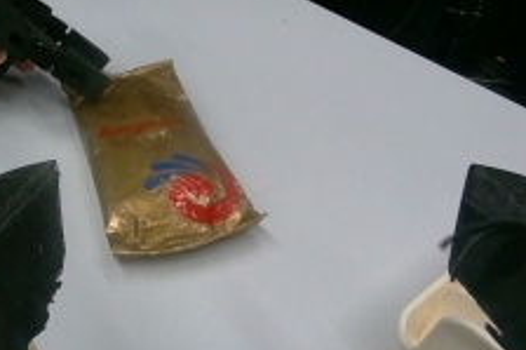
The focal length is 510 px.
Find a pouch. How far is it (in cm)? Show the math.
Pixel: (165, 175)
Edge pixels: (94, 182), (210, 143)
Size in the image = √((210 - 94)² + (182 - 143)²) = 122 px
Physical size ≈ 8.5 cm
Distance = focal length × physical size / size in the image = 510 × 8.5 / 122 = 35.5 cm
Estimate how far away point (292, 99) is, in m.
0.46
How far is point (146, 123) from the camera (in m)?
0.36
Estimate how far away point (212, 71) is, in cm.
49.0
